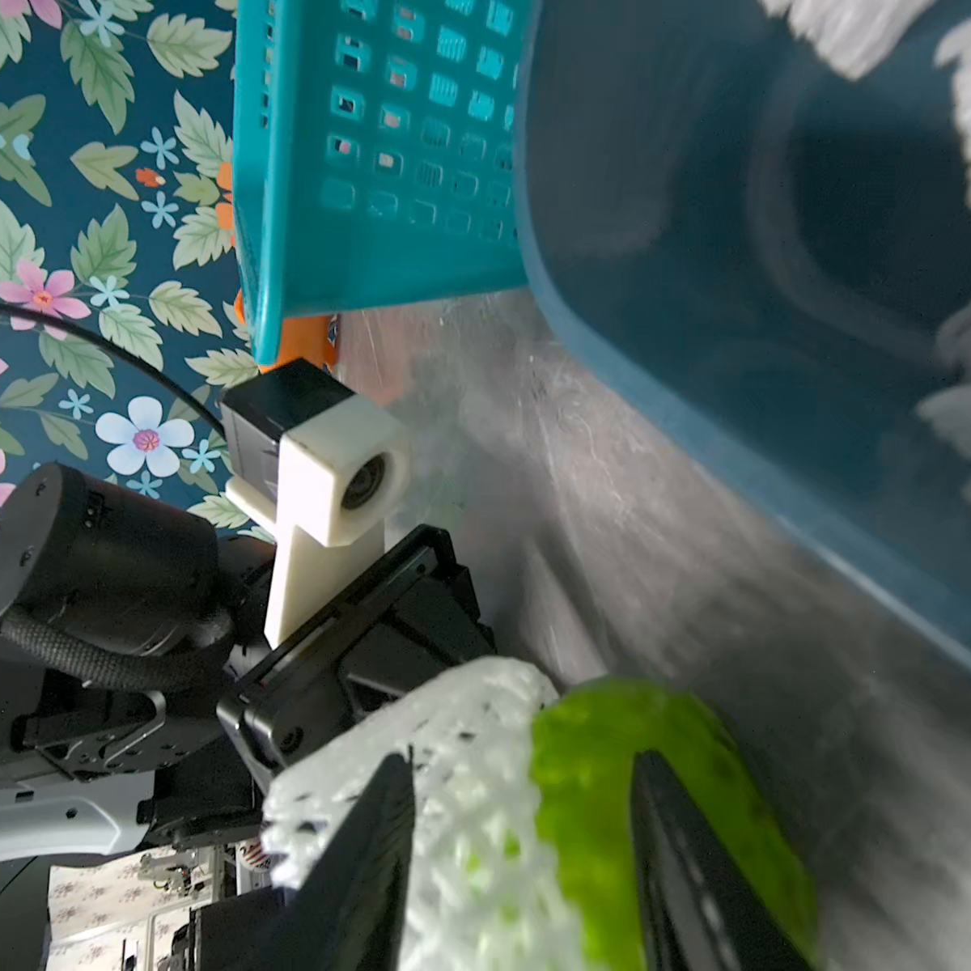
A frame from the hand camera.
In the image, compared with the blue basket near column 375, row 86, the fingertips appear lower.
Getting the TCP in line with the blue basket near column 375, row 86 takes 37 millimetres to the left and 110 millimetres up.
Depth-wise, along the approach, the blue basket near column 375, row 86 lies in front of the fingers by 112 millimetres.
